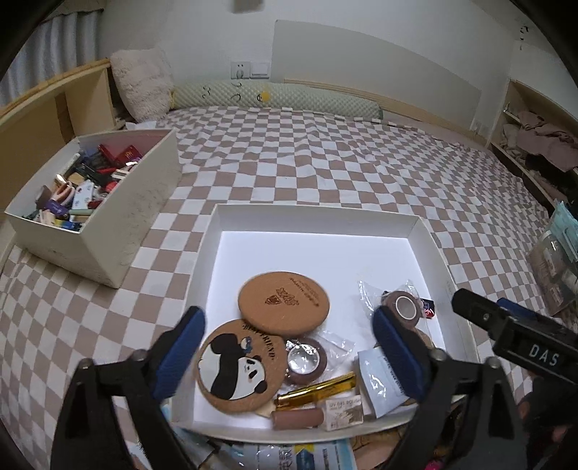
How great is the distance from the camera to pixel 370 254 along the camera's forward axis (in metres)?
0.31

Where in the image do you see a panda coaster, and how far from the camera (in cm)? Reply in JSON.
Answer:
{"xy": [240, 363], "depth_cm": 18.1}

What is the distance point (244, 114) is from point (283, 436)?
842mm

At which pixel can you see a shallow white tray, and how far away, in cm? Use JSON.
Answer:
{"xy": [314, 221], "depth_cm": 31.6}

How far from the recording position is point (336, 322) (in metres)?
0.24

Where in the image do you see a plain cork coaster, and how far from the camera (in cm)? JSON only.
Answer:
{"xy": [284, 302], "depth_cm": 22.3}

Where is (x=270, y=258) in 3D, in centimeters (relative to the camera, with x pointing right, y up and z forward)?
(-2.3, -1.4, 29.7)

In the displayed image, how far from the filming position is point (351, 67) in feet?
2.31

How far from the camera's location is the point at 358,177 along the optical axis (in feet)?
1.46

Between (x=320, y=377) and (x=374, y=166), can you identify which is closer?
(x=320, y=377)

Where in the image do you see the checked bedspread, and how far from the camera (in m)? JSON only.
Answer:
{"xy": [325, 163], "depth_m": 0.467}

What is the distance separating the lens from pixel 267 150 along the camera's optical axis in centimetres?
49.6

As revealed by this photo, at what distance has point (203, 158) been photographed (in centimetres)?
45.7

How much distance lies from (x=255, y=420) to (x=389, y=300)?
185mm

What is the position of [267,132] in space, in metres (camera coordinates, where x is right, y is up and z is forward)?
(-0.056, 0.333, 0.581)

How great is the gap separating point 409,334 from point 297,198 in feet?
1.07

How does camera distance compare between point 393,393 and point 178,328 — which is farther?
point 393,393

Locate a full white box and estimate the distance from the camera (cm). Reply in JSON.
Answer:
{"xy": [119, 224], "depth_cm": 22.5}

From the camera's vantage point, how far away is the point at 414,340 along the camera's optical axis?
0.08m

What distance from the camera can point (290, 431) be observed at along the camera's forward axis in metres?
0.14

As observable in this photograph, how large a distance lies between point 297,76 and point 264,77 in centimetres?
14.3

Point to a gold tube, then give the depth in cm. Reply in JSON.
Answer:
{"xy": [316, 389], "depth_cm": 16.8}

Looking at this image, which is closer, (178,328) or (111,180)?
(178,328)
